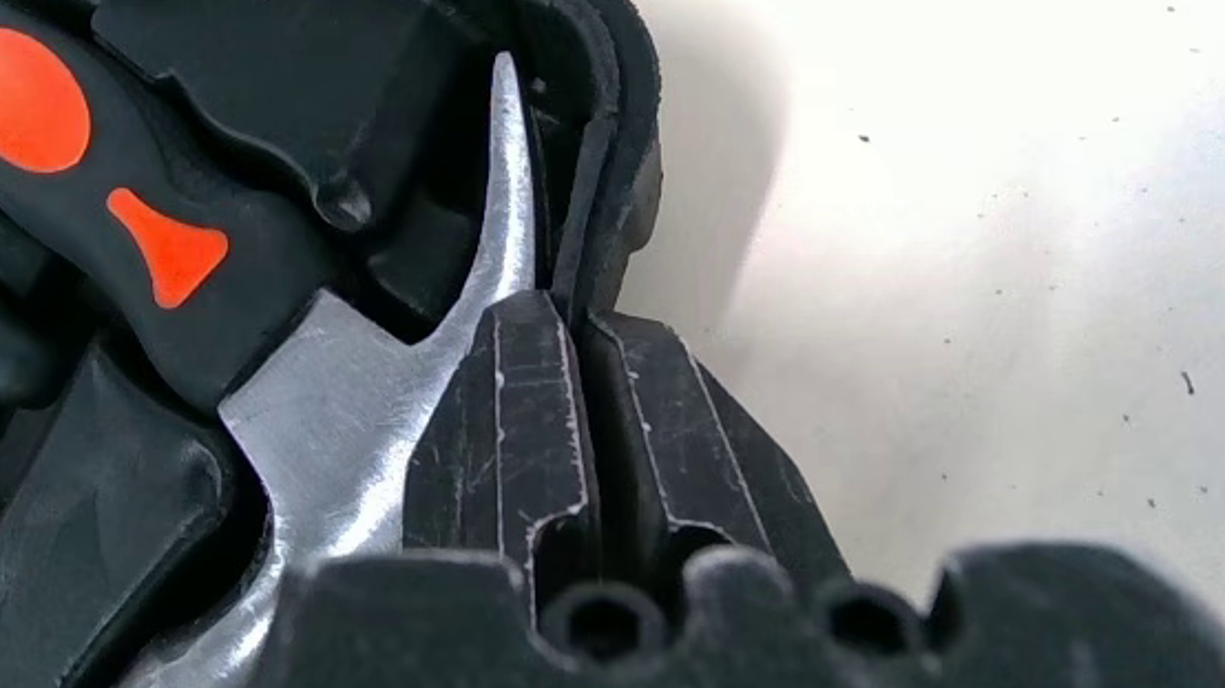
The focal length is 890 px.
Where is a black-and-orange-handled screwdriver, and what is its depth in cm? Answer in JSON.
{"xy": [211, 264], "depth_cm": 11.9}
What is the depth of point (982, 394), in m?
0.114
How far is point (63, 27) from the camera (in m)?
0.154
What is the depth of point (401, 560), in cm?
6.1
